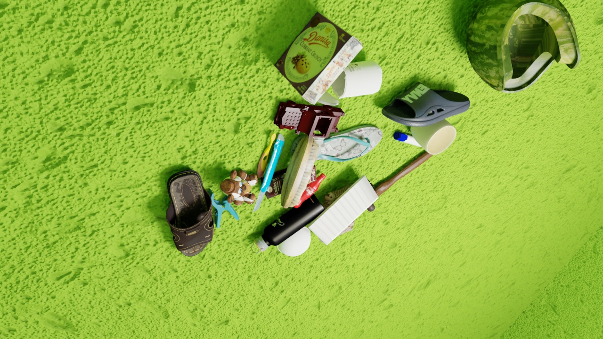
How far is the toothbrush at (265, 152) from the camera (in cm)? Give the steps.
Edges: (273, 132), (258, 177)
Physical span across the view ~ 11.6 cm
Span in the image = sqrt((273 - 258)**2 + (177 - 132)**2) = 47 px
Focal length ~ 430 px
Distance = focal length * physical span / span in the image = 430 * 11.6 / 47 = 106.1 cm
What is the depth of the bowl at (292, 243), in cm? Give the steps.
Edges: (279, 251), (309, 230)
Physical span across the view ~ 11.1 cm
Span in the image = sqrt((309 - 279)**2 + (251 - 230)**2) = 37 px
Distance = focal length * physical span / span in the image = 430 * 11.1 / 37 = 129.0 cm
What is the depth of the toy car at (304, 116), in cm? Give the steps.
Edges: (275, 115), (338, 123)
Physical span across the view ~ 14.8 cm
Span in the image = sqrt((338 - 275)**2 + (123 - 115)**2) = 64 px
Distance = focal length * physical span / span in the image = 430 * 14.8 / 64 = 99.4 cm
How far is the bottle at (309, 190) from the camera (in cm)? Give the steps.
Edges: (324, 174), (294, 207)
Physical span across the view ~ 12.2 cm
Span in the image = sqrt((324 - 294)**2 + (207 - 174)**2) = 45 px
Distance = focal length * physical span / span in the image = 430 * 12.2 / 45 = 116.6 cm
